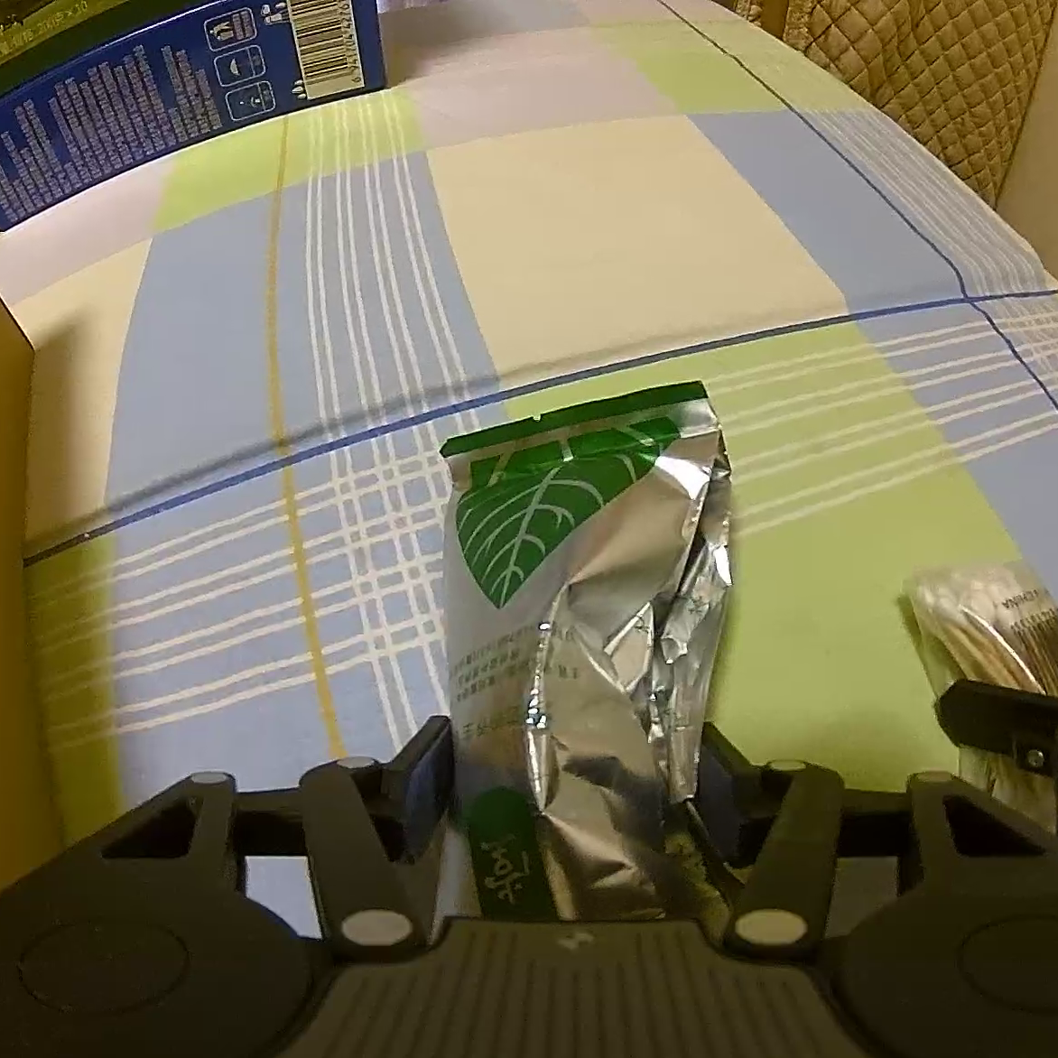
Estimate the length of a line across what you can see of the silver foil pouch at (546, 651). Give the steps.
Physical span ≈ 5.9 cm
Edges: (447, 653), (715, 650)
Span in pixels = sqrt((715 - 447)^2 + (653 - 650)^2) = 268 px
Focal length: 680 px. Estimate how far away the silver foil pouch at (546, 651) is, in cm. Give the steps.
Distance from the camera = focal length * physical span / span in pixels = 680 * 5.9 / 268 = 15.0 cm
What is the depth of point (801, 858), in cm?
7.2
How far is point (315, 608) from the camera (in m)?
0.183
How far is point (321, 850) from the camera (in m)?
0.073
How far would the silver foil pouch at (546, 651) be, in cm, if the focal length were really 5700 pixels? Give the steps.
Distance from the camera = focal length * physical span / span in pixels = 5700 * 5.9 / 268 = 125.5 cm
